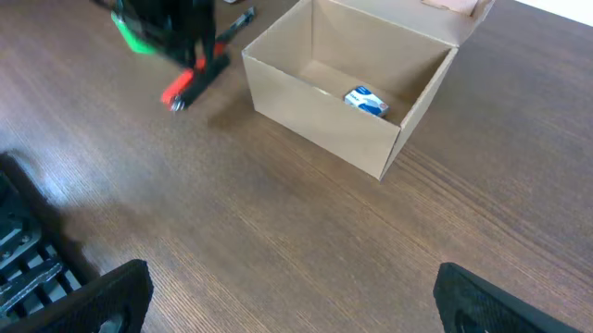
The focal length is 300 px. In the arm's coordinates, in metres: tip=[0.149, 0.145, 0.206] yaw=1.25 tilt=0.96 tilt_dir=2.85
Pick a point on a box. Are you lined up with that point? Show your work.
Box: pixel (343, 44)
Where the gripper would land if lowered vertically: (304, 319)
Gap right in the picture ~ 0.058 m
Gap up in the picture ~ 0.331 m
Picture right, in the arm's axes = (cos(yaw), sin(yaw)) = (cos(1.25), sin(1.25)) = (0.315, 0.949)
Picture up, in the arm's axes = (-sin(yaw), cos(yaw)) = (-0.949, 0.315)
Move = gap right * picture right + gap up * picture up = 0.058 * (0.315, 0.949) + 0.331 * (-0.949, 0.315) = (-0.296, 0.159) m
Goal = tip + move = (0.149, 0.145) + (-0.296, 0.159) = (-0.147, 0.304) m
Distance to move = sqrt((-0.296)**2 + 0.159**2) = 0.336 m
Lined up (within 0.02 m)? 0.336 >= 0.02, so no
